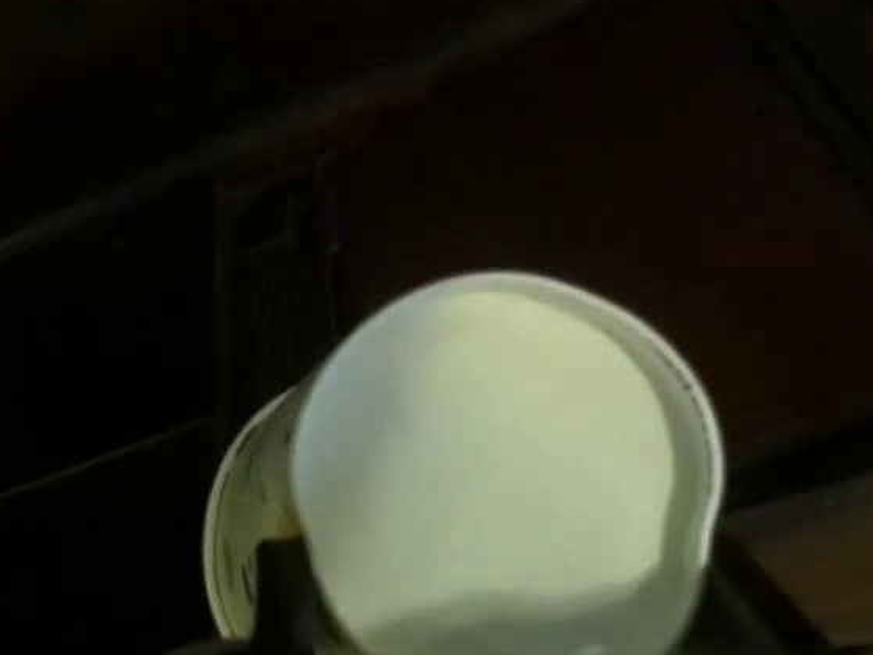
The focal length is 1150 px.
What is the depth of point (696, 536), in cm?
15.0
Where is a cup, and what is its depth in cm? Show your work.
Location: (485, 461)
Edges: (302, 383), (668, 649)
Size in the image = √((668 - 302)² + (649 - 383)²) = 452 px
True size ≈ 5.9 cm
Depth = focal length × true size / size in the image = 1150 × 5.9 / 452 = 15.0 cm
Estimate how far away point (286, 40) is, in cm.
43.7
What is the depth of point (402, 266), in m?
0.386
